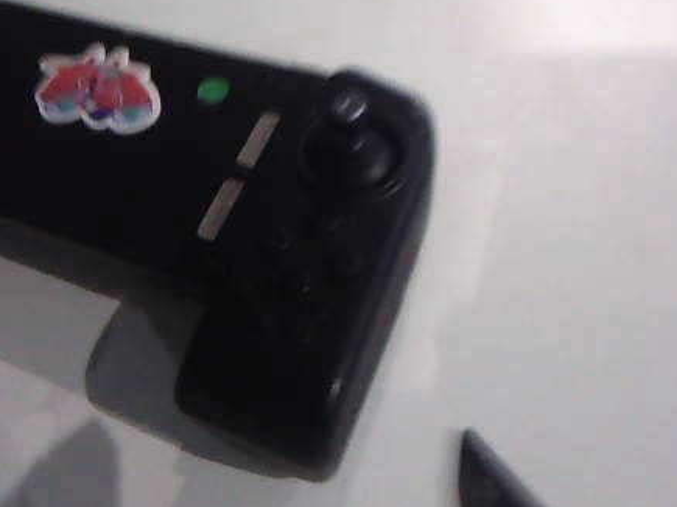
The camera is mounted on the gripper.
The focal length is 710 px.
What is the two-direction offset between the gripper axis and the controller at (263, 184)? 2 millimeters to the right / 28 millimeters down
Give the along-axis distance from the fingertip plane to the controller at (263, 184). Approx. 105 millimeters
